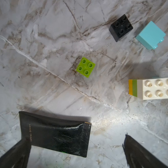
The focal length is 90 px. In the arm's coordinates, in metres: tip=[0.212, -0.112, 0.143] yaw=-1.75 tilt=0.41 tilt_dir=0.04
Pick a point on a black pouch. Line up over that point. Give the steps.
Black pouch: at (57, 138)
Spot straight below the gripper: (82, 105)
Gap right in the picture: about -0.058 m
Gap up in the picture: about -0.072 m
Picture right, in the arm's axes = (cos(yaw), sin(yaw)) = (cos(-1.75), sin(-1.75)) = (-0.178, -0.984)
Picture up, in the arm's axes = (-sin(yaw), cos(yaw)) = (0.984, -0.178)
Move = gap right * picture right + gap up * picture up = -0.058 * (-0.178, -0.984) + (-0.072) * (0.984, -0.178) = (-0.061, 0.070) m
Goal = tip + move = (0.212, -0.112) + (-0.061, 0.070) = (0.151, -0.042) m
Distance to move = sqrt((-0.061)^2 + 0.070^2) = 0.093 m
Already lined up (within 0.02 m)? 0.093 >= 0.02, so no
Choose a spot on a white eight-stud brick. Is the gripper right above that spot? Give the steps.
White eight-stud brick: at (163, 88)
Spot straight below the gripper: (82, 105)
Gap right in the picture: about 0.134 m
Gap up in the picture: about 0.045 m
Picture right, in the arm's axes = (cos(yaw), sin(yaw)) = (cos(-1.75), sin(-1.75)) = (-0.178, -0.984)
Picture up, in the arm's axes = (-sin(yaw), cos(yaw)) = (0.984, -0.178)
Move = gap right * picture right + gap up * picture up = 0.134 * (-0.178, -0.984) + 0.045 * (0.984, -0.178) = (0.020, -0.140) m
Goal = tip + move = (0.212, -0.112) + (0.020, -0.140) = (0.232, -0.252) m
Distance to move = sqrt(0.020^2 + (-0.140)^2) = 0.141 m
Lined up (within 0.02 m)? 0.141 >= 0.02, so no
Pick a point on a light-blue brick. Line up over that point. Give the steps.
Light-blue brick: at (150, 35)
Spot straight below the gripper: (82, 105)
Gap right in the picture: about 0.135 m
Gap up in the picture: about 0.138 m
Picture right, in the arm's axes = (cos(yaw), sin(yaw)) = (cos(-1.75), sin(-1.75)) = (-0.178, -0.984)
Picture up, in the arm's axes = (-sin(yaw), cos(yaw)) = (0.984, -0.178)
Move = gap right * picture right + gap up * picture up = 0.135 * (-0.178, -0.984) + 0.138 * (0.984, -0.178) = (0.112, -0.157) m
Goal = tip + move = (0.212, -0.112) + (0.112, -0.157) = (0.324, -0.269) m
Distance to move = sqrt(0.112^2 + (-0.157)^2) = 0.193 m
Already lined up (within 0.02 m)? 0.193 >= 0.02, so no
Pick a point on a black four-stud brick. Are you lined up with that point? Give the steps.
Black four-stud brick: at (120, 27)
Spot straight below the gripper: (82, 105)
Gap right in the picture: about 0.077 m
Gap up in the picture: about 0.155 m
Picture right, in the arm's axes = (cos(yaw), sin(yaw)) = (cos(-1.75), sin(-1.75)) = (-0.178, -0.984)
Picture up, in the arm's axes = (-sin(yaw), cos(yaw)) = (0.984, -0.178)
Move = gap right * picture right + gap up * picture up = 0.077 * (-0.178, -0.984) + 0.155 * (0.984, -0.178) = (0.139, -0.103) m
Goal = tip + move = (0.212, -0.112) + (0.139, -0.103) = (0.351, -0.215) m
Distance to move = sqrt(0.139^2 + (-0.103)^2) = 0.173 m
Lined up (within 0.02 m)? 0.173 >= 0.02, so no
